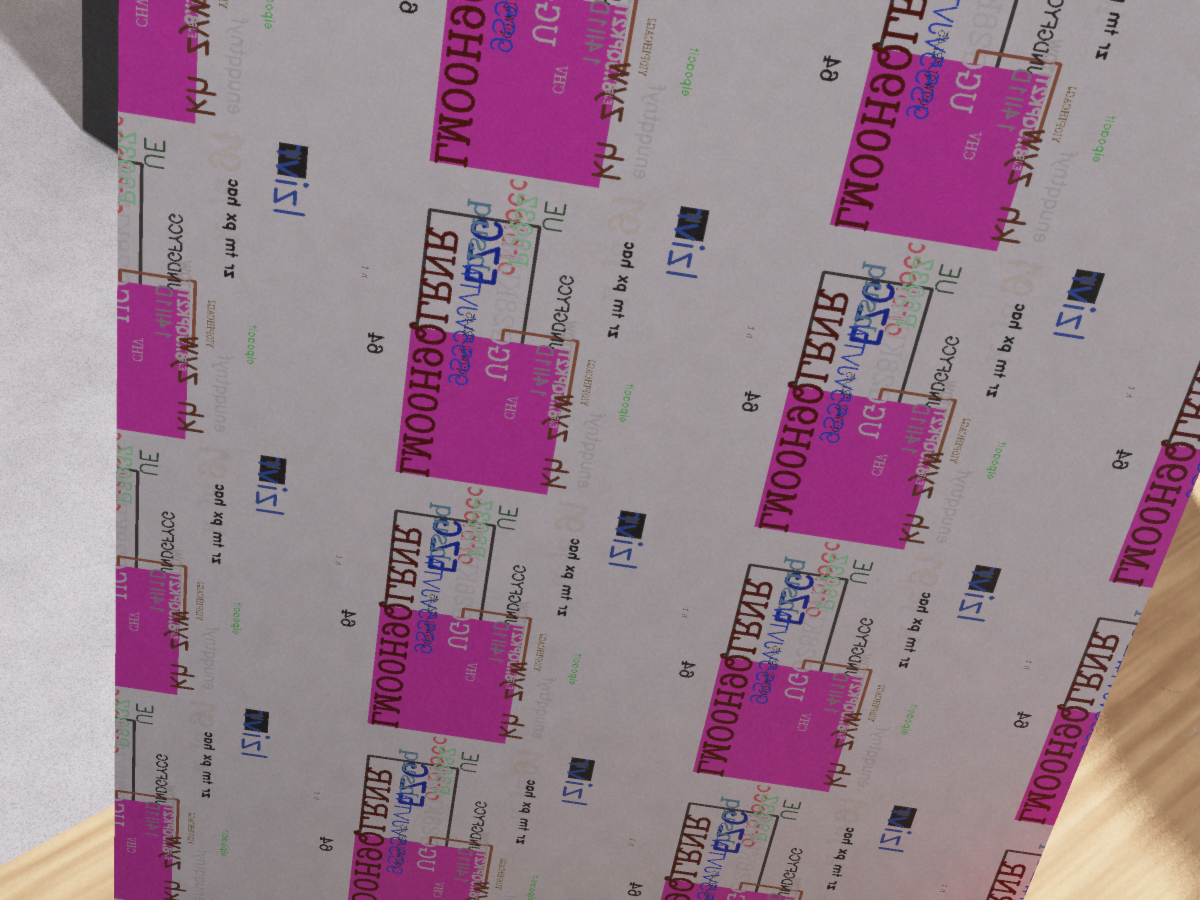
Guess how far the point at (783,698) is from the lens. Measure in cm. 42.0
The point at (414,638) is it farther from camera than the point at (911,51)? yes
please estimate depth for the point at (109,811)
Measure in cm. 54.5
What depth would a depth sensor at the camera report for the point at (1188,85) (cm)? 33.3
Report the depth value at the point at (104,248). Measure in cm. 202.0
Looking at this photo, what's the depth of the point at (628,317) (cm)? 36.7
